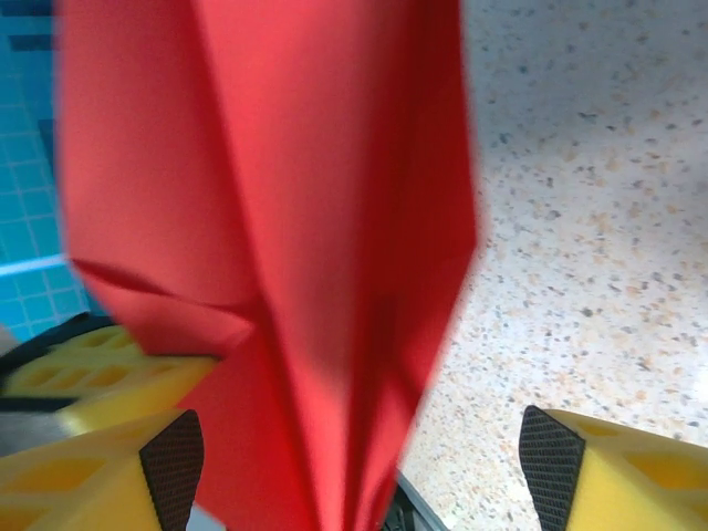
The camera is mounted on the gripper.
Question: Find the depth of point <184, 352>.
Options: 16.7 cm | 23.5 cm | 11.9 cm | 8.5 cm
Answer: 11.9 cm

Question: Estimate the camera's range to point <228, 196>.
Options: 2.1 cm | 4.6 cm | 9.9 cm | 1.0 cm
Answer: 9.9 cm

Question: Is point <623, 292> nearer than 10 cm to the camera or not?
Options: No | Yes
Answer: No

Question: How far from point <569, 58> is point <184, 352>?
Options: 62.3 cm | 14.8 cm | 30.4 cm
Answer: 14.8 cm

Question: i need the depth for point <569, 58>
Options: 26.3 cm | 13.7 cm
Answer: 13.7 cm

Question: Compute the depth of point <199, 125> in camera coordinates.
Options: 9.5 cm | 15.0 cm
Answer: 9.5 cm

